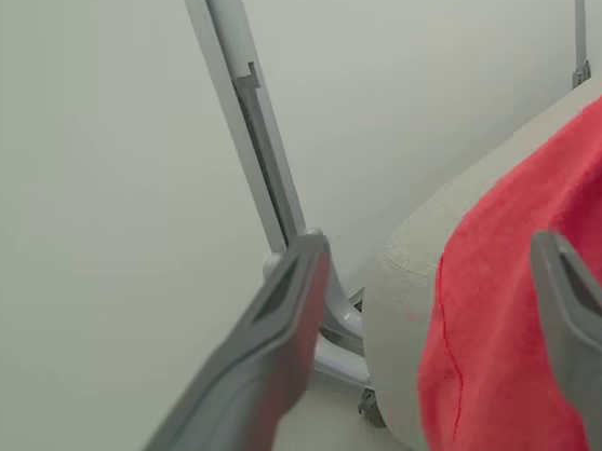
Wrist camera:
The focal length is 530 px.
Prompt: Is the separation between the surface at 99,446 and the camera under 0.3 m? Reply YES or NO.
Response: NO

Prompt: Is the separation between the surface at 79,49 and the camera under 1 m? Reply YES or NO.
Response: YES

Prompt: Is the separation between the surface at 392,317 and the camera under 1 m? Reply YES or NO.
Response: YES

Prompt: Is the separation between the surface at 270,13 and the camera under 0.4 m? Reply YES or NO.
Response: NO

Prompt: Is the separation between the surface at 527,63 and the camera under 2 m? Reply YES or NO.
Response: YES

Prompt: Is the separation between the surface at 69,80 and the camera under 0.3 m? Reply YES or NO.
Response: NO

